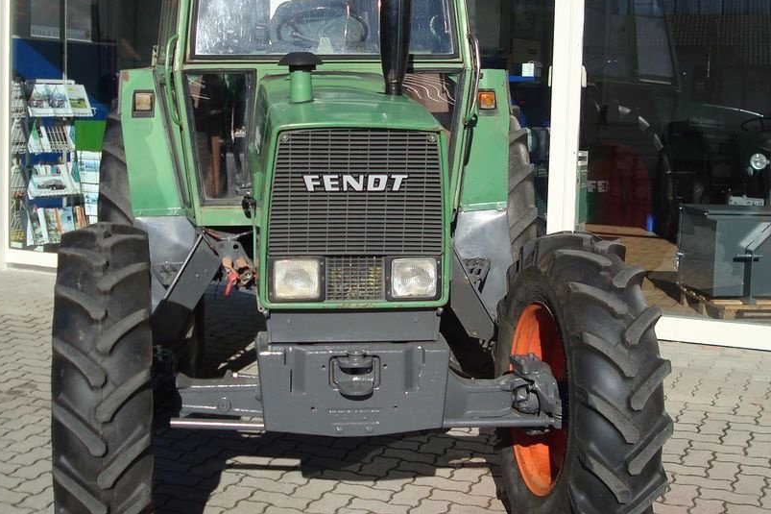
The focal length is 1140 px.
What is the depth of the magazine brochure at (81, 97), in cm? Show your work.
Edges: (71, 82), (86, 117)
Physical size ~ 32.3 cm
Size in pixels = sqrt((86 - 71)**2 + (117 - 82)**2) = 38 px
Distance from the camera = focal length * physical size / size in pixels = 1140 * 32.3 / 38 = 969.0 cm
